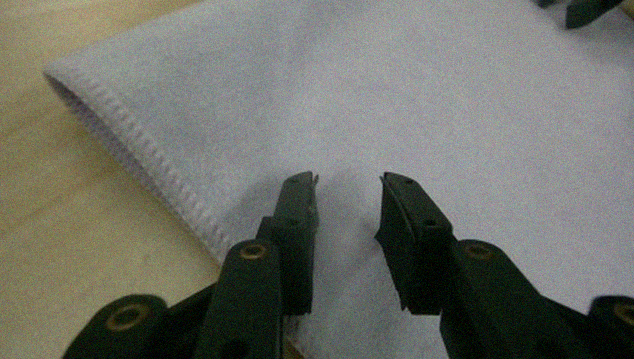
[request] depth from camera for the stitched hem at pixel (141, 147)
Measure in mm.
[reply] 85mm
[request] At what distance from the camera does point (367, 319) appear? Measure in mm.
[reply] 90mm
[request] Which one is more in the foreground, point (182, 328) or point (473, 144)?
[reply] Point (182, 328)
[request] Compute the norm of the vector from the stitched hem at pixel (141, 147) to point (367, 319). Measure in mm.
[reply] 77mm
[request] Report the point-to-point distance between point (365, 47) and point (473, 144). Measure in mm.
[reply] 73mm
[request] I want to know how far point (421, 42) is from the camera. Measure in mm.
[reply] 183mm
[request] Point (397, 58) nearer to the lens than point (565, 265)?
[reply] Nope
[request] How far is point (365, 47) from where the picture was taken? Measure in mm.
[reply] 166mm
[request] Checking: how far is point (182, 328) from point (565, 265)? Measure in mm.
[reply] 152mm
